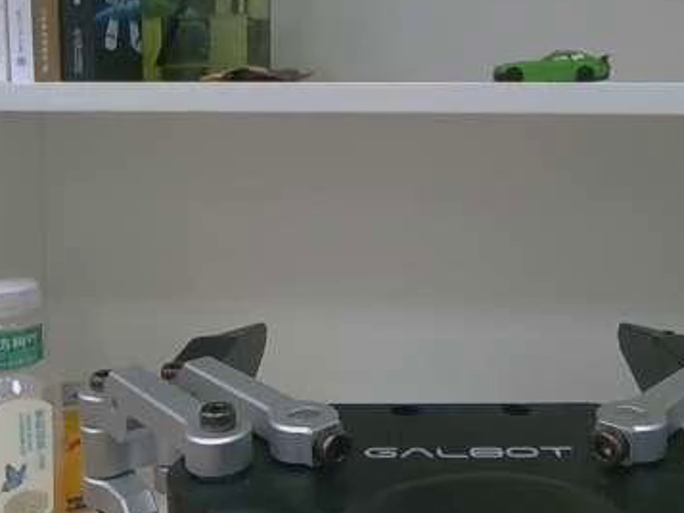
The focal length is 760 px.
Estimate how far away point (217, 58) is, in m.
0.576
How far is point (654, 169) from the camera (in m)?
0.670
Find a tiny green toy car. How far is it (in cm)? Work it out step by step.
Pixel: (566, 64)
Opposite edges: (497, 66), (610, 66)
Size in the image = 610 - 497 = 113 px
True size: about 7.9 cm
Distance = focal length * true size / size in the image = 760 * 7.9 / 113 = 53.1 cm
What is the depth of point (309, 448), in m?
0.137
